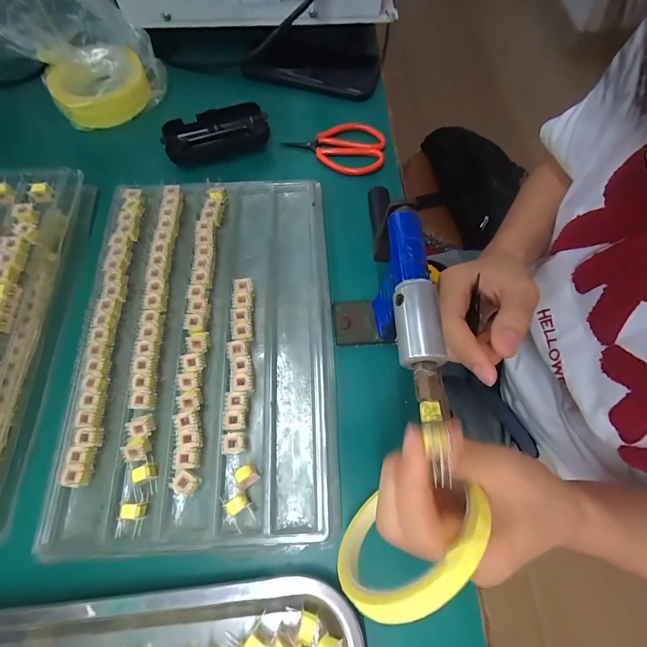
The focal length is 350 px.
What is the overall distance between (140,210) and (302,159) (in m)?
0.178

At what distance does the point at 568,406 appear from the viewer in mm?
357

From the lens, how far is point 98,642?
233mm

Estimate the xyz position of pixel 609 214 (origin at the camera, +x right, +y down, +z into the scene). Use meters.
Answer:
(0.215, -0.082, 0.266)

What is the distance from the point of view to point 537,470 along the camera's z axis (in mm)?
202

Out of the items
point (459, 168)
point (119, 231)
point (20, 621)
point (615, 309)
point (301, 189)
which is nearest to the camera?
point (20, 621)

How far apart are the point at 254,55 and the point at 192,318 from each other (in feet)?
1.035

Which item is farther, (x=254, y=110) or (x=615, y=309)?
(x=254, y=110)

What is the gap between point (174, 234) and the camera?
33.7 centimetres

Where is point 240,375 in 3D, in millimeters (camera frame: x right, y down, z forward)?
(-65, 41, 277)

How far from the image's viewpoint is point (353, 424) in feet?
1.052

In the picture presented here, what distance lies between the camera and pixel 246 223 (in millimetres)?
357

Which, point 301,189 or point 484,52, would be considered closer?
point 301,189

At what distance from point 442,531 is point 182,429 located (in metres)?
0.190

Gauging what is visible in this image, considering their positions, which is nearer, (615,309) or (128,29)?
(615,309)

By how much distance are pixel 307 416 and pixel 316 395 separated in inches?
0.75

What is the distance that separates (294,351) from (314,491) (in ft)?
0.363

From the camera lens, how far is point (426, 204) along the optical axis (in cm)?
71.7

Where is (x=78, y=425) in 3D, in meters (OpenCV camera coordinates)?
(-0.184, 0.076, 0.265)

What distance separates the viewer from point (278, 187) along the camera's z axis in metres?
0.363

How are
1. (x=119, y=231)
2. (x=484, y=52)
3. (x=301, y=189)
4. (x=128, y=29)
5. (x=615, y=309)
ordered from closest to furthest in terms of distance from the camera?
(x=615, y=309) < (x=119, y=231) < (x=301, y=189) < (x=128, y=29) < (x=484, y=52)

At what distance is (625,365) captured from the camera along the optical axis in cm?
26.5

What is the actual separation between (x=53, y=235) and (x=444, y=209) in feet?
2.124
